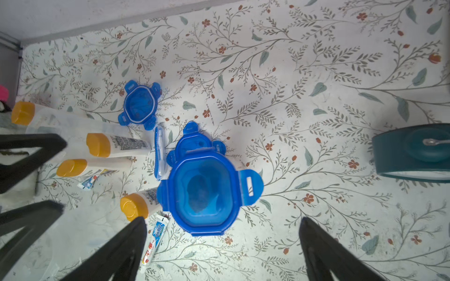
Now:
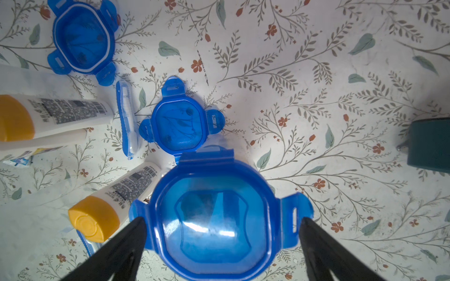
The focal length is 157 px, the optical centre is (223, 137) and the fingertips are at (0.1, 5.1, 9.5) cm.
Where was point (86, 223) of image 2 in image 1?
[129, 207]
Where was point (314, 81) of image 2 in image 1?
[288, 116]
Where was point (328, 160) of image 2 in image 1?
[311, 176]
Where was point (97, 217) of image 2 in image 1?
[136, 204]
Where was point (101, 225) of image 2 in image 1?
[138, 209]
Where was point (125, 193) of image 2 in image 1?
[153, 196]
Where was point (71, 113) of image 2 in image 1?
[128, 145]
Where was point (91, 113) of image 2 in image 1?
[138, 146]
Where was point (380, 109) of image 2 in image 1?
[345, 132]
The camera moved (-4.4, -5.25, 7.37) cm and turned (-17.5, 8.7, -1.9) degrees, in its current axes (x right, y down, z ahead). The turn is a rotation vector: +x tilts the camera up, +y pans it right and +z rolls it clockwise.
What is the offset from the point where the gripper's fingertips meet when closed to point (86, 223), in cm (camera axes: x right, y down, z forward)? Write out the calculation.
Same point in image 1: (129, 207)
Lens distortion: small
Without the rotation = (129, 207) rotated by (17.5, -8.7, 1.9) degrees = (102, 156)
Parallax in y = 156 - 223 = -67 px
Pixels from centre = 156 - 137 = 19 px
Depth = (focal length * move down - pixels from centre * move ahead) / parallax = (157 * (-5.25) - 19 * 7.37) / (-67) = (-824.25 - 140.03) / (-67) = -964.28 / (-67) = 14.4 cm
Right of the camera: about -12.6 cm
Down from the camera: about 7.3 cm
From the fingertips = (right, down, depth) - fingertips = (-12.6, 7.3, 14.4) - (0.1, 5.1, 9.5) = (-12.7, 2.2, 4.9) cm
Between the fingers? no
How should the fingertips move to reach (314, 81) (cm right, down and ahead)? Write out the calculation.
Same point in image 1: (288, 116)
Lens distortion: small
Without the rotation = (288, 116) rotated by (17.5, -8.7, 1.9) degrees = (267, 68)
Parallax in x = 267 - 314 = -47 px
Pixels from centre = 267 - 223 = 44 px
Depth = (focal length * move right - pixels from centre * move ahead) / parallax = (157 * (-4.4) - 44 * 7.37) / (-47) = (-690.8 - 324.28) / (-47) = -1015.08 / (-47) = 21.6 cm
Right of the camera: about 12.5 cm
Down from the camera: about -7.2 cm
From the fingertips = (right, down, depth) - fingertips = (12.5, -7.2, 21.6) - (0.1, 5.1, 9.5) = (12.4, -12.3, 12.1) cm
Between the fingers? no
